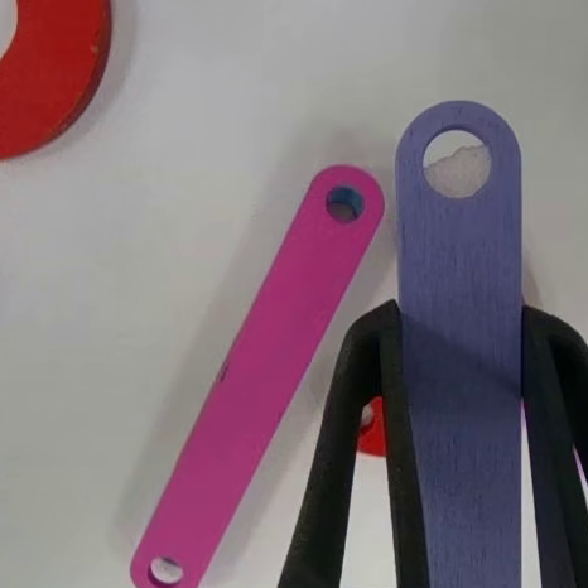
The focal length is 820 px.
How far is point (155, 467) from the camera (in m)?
0.229
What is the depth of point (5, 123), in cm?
19.8
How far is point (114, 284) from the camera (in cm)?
21.6
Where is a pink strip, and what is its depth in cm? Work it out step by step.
Pixel: (326, 244)
Opposite edges: (222, 366), (290, 400)
Span in the image = sqrt((290 - 222)^2 + (400 - 366)^2) = 76 px
Real span ≈ 2.0 cm
Depth = focal length * real span / span in the image = 820 * 2.0 / 76 = 21.6 cm
